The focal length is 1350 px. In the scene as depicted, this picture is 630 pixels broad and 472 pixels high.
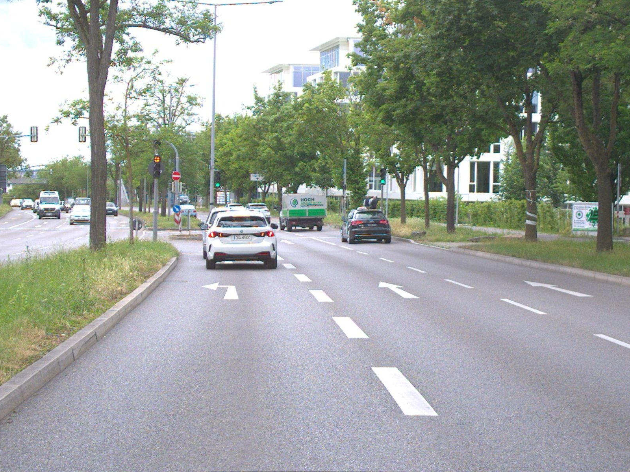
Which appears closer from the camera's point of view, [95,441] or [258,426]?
[95,441]

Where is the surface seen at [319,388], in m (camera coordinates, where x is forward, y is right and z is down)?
(11.78, 0.03, 1.32)

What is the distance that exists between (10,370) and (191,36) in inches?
896

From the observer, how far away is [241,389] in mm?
11460

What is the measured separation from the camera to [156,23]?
1300 inches

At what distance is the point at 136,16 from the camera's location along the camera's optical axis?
3310 centimetres

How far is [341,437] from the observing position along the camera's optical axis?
30.1ft

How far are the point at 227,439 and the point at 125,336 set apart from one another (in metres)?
7.46

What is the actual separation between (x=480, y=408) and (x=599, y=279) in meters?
18.5

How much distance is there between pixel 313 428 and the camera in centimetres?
939

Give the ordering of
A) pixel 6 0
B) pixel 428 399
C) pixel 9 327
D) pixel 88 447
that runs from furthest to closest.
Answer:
pixel 6 0, pixel 9 327, pixel 428 399, pixel 88 447

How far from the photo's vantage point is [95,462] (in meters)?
8.05

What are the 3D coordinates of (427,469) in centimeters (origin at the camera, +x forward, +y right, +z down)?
(811, 67, 139)

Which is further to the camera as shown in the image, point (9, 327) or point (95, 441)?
point (9, 327)

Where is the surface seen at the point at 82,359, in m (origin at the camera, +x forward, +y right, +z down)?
(13.38, -2.31, 1.22)

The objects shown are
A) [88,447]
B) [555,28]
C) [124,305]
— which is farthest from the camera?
[555,28]

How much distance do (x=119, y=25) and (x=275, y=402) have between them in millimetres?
25667

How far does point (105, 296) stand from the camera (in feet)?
65.6

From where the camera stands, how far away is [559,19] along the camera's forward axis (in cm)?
3256

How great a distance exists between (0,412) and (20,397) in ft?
2.69

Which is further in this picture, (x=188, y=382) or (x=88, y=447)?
(x=188, y=382)

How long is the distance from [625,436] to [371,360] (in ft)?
15.4

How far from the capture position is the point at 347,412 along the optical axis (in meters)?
10.4
